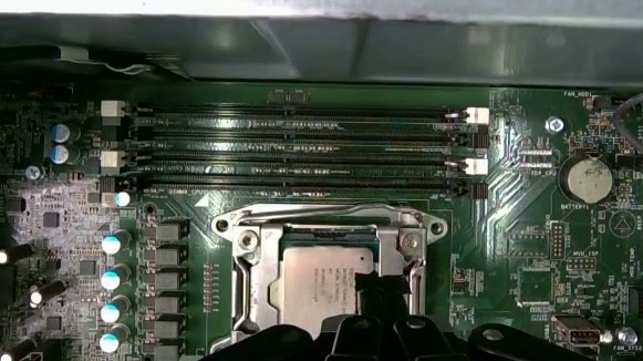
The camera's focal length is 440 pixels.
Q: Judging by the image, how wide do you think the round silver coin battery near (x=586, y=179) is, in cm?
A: 2.0 centimeters.
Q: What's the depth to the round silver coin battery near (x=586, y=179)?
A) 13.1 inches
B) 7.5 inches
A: B
